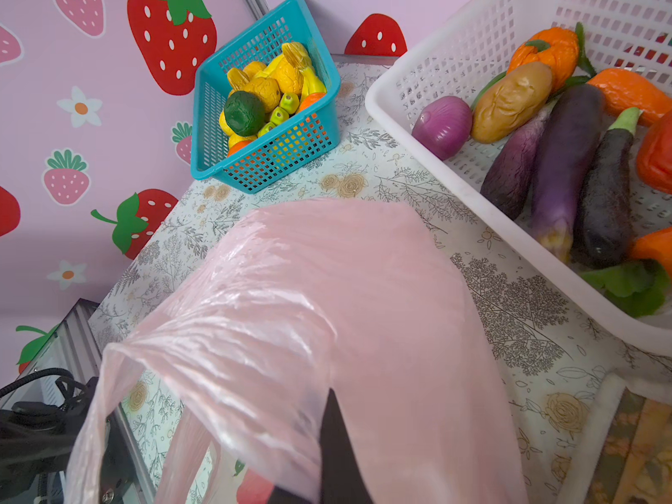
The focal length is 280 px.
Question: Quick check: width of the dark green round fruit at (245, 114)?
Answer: 6.7 centimetres

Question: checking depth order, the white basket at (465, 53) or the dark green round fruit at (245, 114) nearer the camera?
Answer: The white basket

